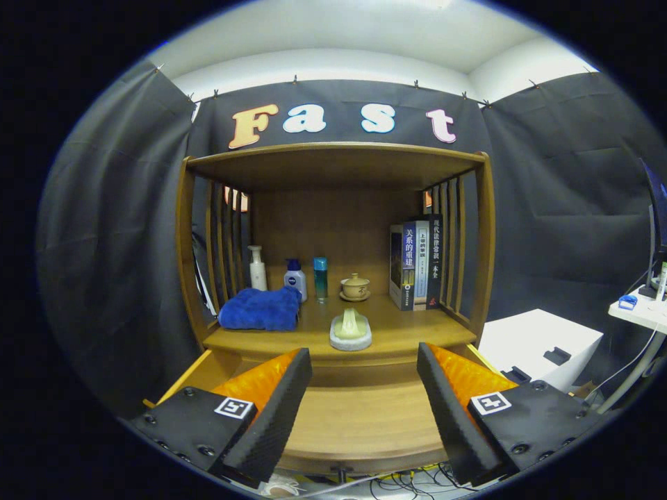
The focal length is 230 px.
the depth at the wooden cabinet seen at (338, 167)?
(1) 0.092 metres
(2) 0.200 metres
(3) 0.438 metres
3
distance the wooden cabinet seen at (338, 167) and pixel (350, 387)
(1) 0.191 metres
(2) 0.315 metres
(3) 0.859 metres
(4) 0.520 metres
4
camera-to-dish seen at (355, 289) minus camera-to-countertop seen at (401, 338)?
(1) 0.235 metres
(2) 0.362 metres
1
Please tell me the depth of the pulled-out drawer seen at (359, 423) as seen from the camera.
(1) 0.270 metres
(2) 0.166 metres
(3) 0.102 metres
1
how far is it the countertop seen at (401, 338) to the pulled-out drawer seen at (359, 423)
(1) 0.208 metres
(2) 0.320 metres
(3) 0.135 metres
1
